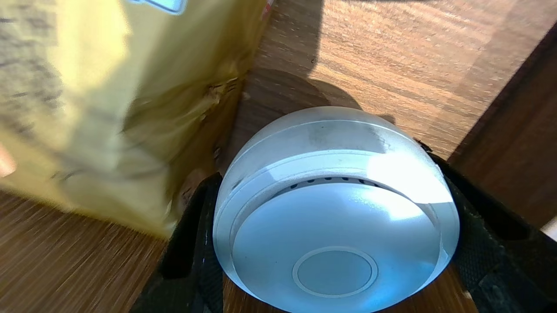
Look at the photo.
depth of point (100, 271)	5.3 inches
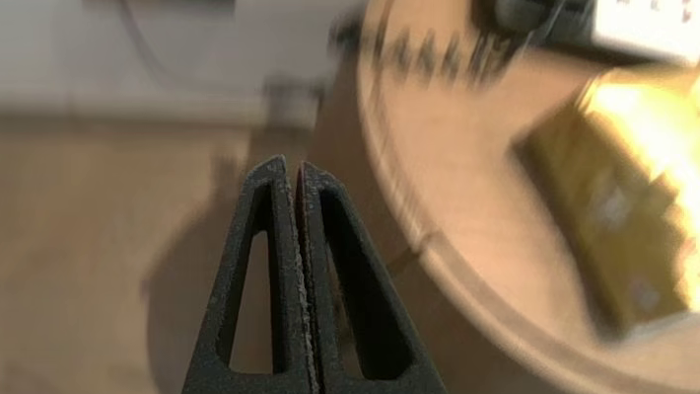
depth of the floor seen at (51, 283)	31.5 inches
